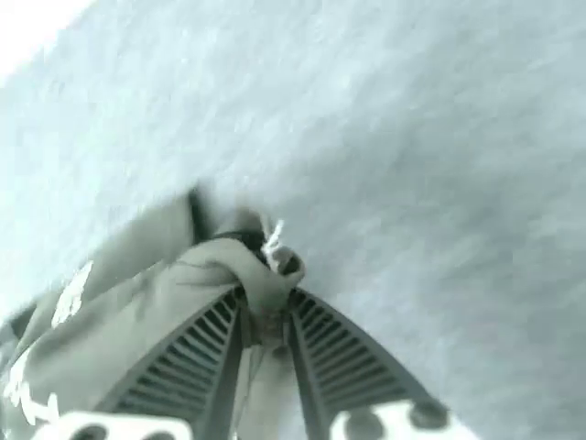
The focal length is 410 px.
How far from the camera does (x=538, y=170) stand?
8.90 inches

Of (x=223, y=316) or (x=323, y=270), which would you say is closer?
(x=223, y=316)

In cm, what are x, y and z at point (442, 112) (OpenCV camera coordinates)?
(9.0, -6.5, 24.7)

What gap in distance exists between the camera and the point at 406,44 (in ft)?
0.854

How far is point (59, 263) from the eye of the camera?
334mm

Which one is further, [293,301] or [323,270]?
[323,270]

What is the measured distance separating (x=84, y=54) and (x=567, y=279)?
1.281ft

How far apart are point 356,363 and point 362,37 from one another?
23.6cm

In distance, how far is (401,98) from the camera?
257 mm

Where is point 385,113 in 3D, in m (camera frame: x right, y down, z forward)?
(0.059, -0.067, 0.259)

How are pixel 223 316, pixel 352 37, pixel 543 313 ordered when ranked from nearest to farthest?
pixel 223 316 < pixel 543 313 < pixel 352 37

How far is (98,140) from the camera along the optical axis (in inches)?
13.31

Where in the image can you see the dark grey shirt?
(129, 321)

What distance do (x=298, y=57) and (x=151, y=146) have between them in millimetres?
129

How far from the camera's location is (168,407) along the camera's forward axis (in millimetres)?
80

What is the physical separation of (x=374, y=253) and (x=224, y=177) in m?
0.118

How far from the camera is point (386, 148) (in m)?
0.256

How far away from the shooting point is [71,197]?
340 mm
